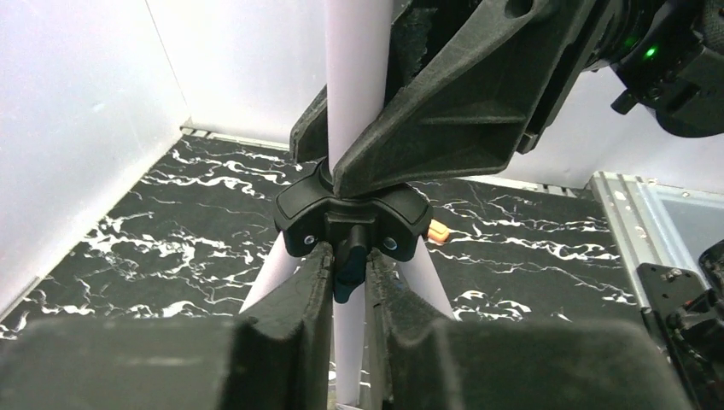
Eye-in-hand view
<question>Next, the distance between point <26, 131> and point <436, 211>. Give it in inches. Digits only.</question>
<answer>21</answer>
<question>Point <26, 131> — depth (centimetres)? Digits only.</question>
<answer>42</answer>
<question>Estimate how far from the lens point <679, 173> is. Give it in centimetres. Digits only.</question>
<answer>58</answer>
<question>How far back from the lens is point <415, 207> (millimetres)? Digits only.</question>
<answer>136</answer>
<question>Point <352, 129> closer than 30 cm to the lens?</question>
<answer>yes</answer>
